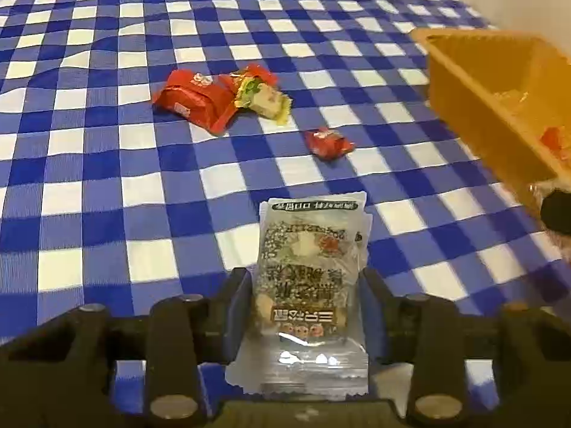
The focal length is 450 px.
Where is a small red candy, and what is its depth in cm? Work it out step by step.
Pixel: (328, 143)
Edges: (308, 148), (349, 140)
Size in the image = sqrt((349 - 308)**2 + (148 - 140)**2) = 42 px
Physical size ~ 3.2 cm
Depth = focal length * physical size / size in the image = 450 * 3.2 / 42 = 34.3 cm
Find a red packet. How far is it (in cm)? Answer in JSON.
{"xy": [195, 94], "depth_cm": 33.2}
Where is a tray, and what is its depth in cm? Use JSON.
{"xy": [476, 112], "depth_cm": 34.0}
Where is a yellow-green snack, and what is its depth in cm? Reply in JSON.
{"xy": [264, 97], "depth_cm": 35.1}
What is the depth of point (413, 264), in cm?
27.4
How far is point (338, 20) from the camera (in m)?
0.518
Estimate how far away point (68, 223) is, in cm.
24.9
